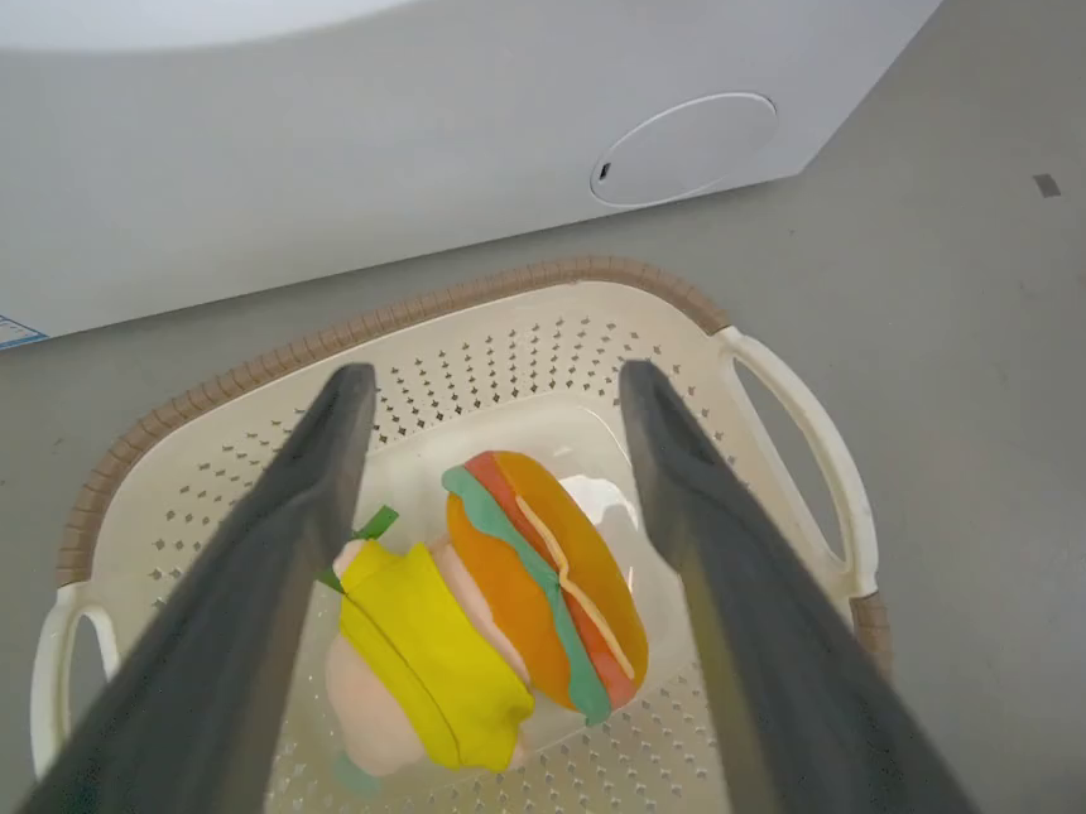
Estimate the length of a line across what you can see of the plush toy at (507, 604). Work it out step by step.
Real size ≈ 16.3 cm
Edges: (330, 698), (608, 551)
Size in pixels = √((608 - 330)² + (698 - 551)²) = 314 px
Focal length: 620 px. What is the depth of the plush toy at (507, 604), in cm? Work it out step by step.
Distance = focal length · real size / size in pixels = 620 · 16.3 / 314 = 32.2 cm
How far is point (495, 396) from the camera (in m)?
0.390
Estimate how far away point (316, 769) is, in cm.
32.5
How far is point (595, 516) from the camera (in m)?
0.392
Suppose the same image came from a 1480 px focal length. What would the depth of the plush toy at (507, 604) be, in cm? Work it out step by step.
Distance = focal length · real size / size in pixels = 1480 · 16.3 / 314 = 76.8 cm
